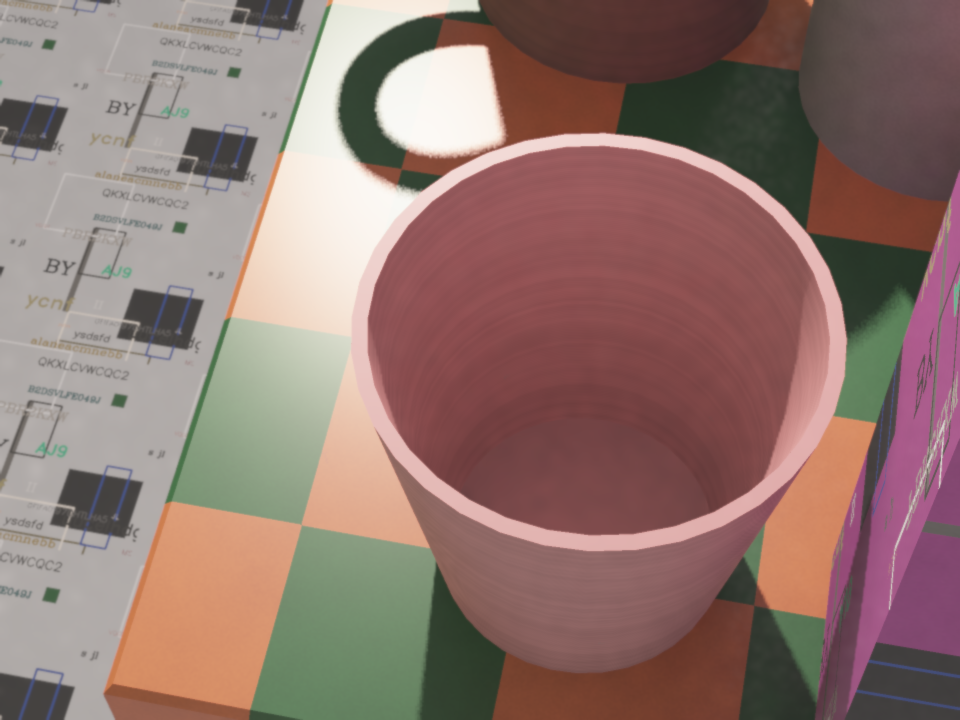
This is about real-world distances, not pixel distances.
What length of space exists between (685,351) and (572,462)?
0.041 metres

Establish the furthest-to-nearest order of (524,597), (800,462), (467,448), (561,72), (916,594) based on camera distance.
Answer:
1. (561,72)
2. (467,448)
3. (524,597)
4. (800,462)
5. (916,594)

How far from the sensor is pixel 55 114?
1603 millimetres

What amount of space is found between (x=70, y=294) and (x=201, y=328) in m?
0.111

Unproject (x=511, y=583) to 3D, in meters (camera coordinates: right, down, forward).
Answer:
(0.006, 0.042, 0.360)

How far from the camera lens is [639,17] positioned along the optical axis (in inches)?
18.74

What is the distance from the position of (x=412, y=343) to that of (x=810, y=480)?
107 millimetres

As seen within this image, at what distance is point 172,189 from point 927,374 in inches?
51.34

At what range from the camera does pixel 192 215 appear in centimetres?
154.7

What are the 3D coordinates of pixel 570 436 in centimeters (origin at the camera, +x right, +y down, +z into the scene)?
(2.1, 1.7, 43.7)

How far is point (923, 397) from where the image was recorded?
30.6 cm

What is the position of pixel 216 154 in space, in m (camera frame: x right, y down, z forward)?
(-0.217, -0.170, 1.579)

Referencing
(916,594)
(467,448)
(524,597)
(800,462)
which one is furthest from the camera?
(467,448)

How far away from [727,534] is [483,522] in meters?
0.044

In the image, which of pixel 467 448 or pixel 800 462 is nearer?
pixel 800 462

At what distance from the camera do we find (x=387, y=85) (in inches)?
19.60

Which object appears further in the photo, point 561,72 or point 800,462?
point 561,72

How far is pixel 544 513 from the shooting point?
0.427 m

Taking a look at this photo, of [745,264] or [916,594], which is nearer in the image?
[916,594]

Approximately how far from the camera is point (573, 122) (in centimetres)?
49.1

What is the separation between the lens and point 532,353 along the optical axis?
0.420 m

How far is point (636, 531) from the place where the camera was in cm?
42.5
